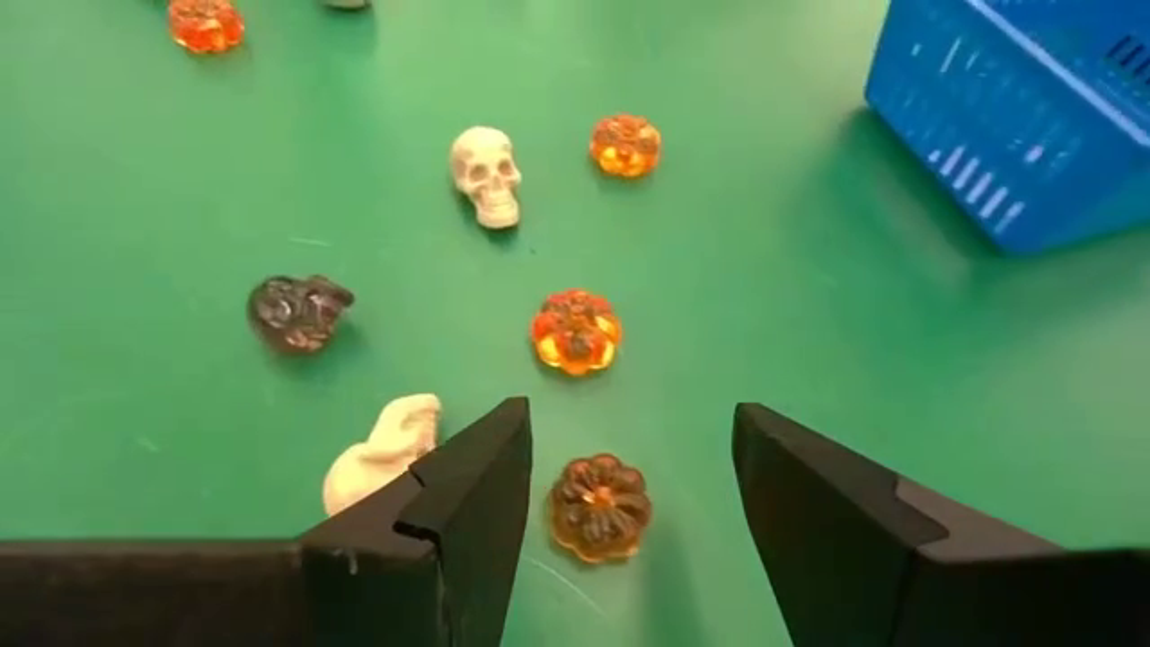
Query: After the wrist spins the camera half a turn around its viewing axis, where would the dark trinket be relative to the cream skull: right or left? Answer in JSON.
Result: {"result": "right"}
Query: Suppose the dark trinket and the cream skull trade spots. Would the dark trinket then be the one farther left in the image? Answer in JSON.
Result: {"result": "no"}
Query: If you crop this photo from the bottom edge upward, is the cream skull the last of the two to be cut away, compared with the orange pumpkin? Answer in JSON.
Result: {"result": "yes"}
